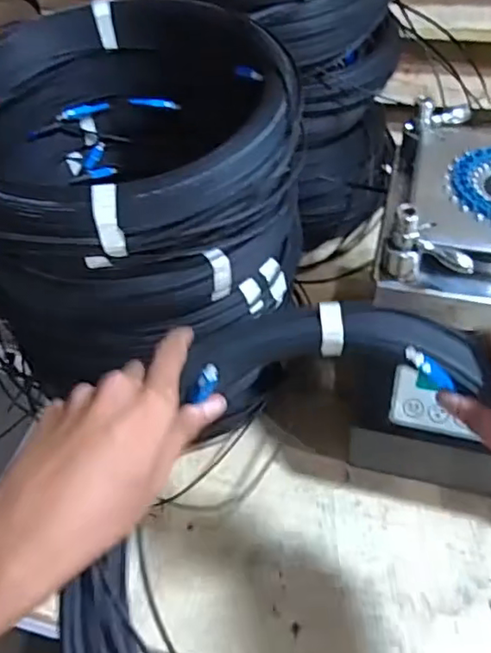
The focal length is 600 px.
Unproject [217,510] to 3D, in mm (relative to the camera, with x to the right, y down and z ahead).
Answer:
(-29, 188, 645)

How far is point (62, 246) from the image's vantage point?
422mm

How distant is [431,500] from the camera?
63.7cm

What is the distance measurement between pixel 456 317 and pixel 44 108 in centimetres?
45.2

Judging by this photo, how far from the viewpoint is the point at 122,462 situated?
1.083 feet

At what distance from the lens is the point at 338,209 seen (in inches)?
32.30

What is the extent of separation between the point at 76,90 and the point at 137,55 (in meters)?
0.08

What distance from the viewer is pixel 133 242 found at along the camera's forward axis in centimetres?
42.4

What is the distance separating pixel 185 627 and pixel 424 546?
23.8 cm

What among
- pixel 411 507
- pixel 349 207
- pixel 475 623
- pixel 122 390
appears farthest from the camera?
pixel 349 207

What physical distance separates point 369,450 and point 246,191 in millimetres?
303

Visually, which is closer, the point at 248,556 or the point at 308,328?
the point at 308,328

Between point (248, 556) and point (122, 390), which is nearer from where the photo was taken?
point (122, 390)

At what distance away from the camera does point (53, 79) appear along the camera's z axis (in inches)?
23.06

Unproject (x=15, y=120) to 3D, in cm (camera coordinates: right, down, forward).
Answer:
(-22.7, -20.3, 57.3)

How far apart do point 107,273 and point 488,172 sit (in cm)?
35.2

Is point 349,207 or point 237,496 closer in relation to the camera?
point 237,496

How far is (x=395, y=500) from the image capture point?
63.9 cm

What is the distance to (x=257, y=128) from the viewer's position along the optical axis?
448 millimetres

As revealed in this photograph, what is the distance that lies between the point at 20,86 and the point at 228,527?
47.9 cm

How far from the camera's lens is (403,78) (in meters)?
1.04

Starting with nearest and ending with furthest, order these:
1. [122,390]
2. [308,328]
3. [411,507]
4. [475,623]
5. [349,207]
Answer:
1. [122,390]
2. [308,328]
3. [475,623]
4. [411,507]
5. [349,207]

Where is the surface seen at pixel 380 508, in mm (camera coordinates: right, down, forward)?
(138, 184, 633)
